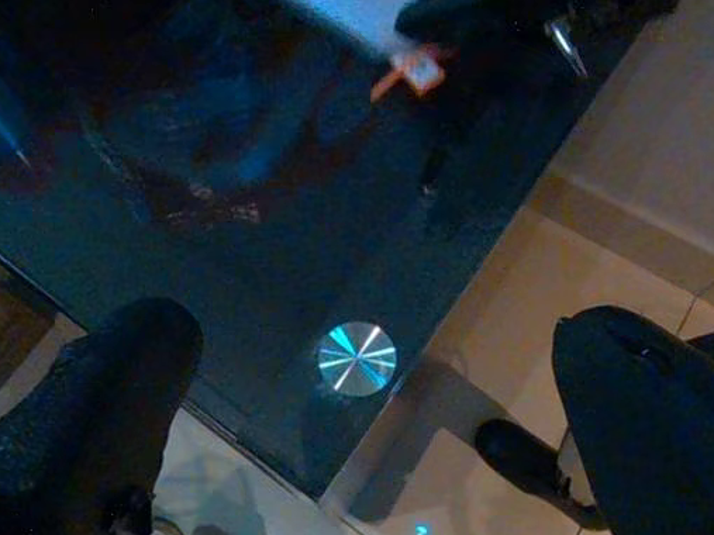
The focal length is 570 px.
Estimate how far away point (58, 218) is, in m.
0.237
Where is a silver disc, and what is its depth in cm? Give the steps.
Pixel: (358, 356)
Edges: (318, 359), (396, 359)
Span in pixels = 396 - 318 = 78 px
Actual span: about 2.8 cm
Distance = focal length * actual span / span in pixels = 570 * 2.8 / 78 = 20.5 cm
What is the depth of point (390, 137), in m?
0.245
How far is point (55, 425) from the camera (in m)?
0.063
